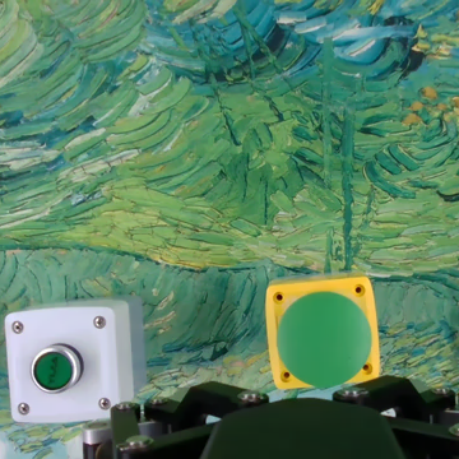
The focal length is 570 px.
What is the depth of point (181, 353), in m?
0.449
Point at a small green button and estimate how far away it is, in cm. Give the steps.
Pixel: (54, 365)
Opposite edges: (33, 371), (72, 371)
Apparent span = 72 - 33 = 39 px
Actual span: about 2.4 cm
Distance from the camera = focal length * actual span / apparent span = 570 * 2.4 / 39 = 35.1 cm
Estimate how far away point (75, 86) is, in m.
0.444
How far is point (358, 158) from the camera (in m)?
0.448
